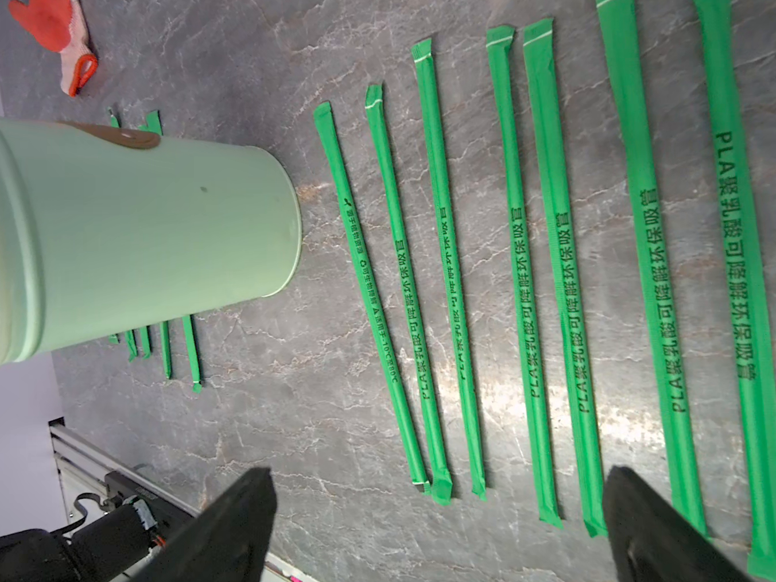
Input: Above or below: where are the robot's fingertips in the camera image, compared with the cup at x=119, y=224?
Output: The robot's fingertips appear below the cup at x=119, y=224 in the camera image.
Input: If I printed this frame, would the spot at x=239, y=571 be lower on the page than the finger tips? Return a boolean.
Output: True.
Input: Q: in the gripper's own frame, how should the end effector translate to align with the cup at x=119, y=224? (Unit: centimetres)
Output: Jog 15 cm to the left and 3 cm up.
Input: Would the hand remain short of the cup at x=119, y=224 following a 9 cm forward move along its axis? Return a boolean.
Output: True
